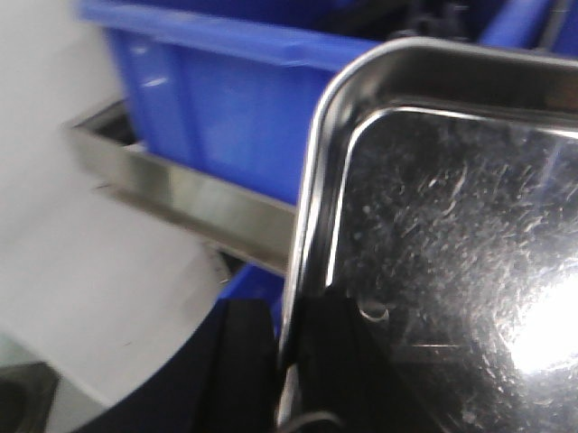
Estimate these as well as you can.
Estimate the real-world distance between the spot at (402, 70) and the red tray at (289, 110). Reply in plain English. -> The camera can't see the red tray from here.
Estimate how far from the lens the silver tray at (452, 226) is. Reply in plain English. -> Its depth is about 5.7 inches.
